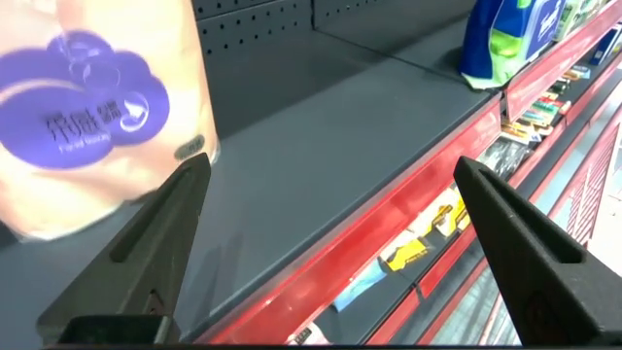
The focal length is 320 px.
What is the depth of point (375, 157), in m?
0.252
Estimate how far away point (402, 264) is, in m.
0.586
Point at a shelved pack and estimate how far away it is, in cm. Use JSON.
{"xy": [107, 120], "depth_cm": 17.2}
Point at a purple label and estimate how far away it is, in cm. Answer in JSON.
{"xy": [85, 106], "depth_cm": 16.2}
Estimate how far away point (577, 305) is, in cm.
6.8
